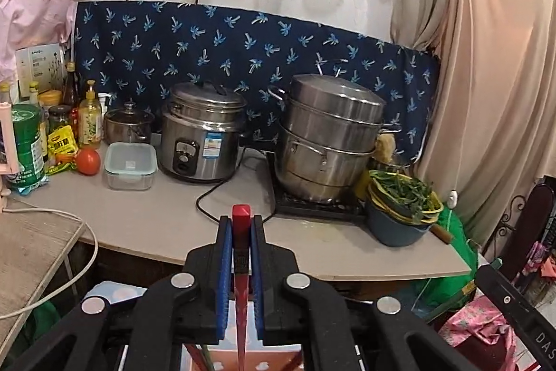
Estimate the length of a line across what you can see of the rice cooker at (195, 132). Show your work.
True size ~ 22.4 cm
Opposite edges: (162, 128), (239, 139)
Size in pixels = sqrt((239 - 162)**2 + (139 - 128)**2) = 78 px
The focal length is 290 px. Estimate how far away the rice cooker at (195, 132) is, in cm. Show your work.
Distance = focal length * true size / size in pixels = 290 * 22.4 / 78 = 83.3 cm
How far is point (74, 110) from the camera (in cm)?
86.7
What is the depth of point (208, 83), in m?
0.907
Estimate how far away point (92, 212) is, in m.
0.624
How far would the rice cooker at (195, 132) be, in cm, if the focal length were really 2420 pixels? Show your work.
Distance = focal length * true size / size in pixels = 2420 * 22.4 / 78 = 695.0 cm
